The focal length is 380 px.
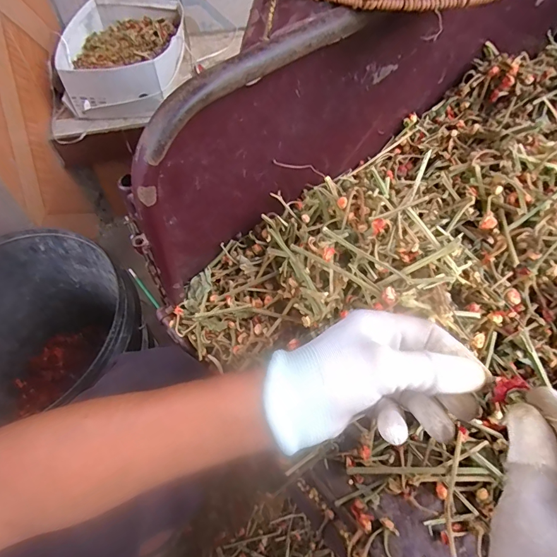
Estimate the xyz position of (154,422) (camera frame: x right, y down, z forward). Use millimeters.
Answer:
(-81, 94, 242)

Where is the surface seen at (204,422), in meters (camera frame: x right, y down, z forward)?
(-0.048, 0.091, 0.238)

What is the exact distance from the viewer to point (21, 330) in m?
0.65

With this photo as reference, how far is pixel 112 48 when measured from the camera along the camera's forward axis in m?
0.80

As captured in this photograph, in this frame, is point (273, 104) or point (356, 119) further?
point (356, 119)

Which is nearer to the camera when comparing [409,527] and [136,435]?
[136,435]

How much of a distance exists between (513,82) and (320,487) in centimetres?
51.6

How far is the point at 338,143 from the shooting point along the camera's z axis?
46.2cm

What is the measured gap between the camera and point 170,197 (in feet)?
1.03

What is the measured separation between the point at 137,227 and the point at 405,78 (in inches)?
13.75

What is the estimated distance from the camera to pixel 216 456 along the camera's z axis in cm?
24.7

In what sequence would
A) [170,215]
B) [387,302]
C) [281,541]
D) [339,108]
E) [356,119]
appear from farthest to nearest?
[281,541]
[356,119]
[339,108]
[170,215]
[387,302]

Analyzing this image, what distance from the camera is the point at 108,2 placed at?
0.88m

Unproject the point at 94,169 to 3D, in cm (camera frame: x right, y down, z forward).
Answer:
(-44.1, -25.9, 88.4)

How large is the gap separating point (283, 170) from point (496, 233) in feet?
0.67

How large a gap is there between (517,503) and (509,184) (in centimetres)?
30.4

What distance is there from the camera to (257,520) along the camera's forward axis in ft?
2.00

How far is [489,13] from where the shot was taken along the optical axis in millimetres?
489

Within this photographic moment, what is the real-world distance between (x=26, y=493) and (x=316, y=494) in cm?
22.1

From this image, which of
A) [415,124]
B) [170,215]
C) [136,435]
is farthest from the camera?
[415,124]

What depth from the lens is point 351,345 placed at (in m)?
0.23

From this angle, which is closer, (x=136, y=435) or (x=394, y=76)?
(x=136, y=435)

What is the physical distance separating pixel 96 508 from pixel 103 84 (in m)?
0.77
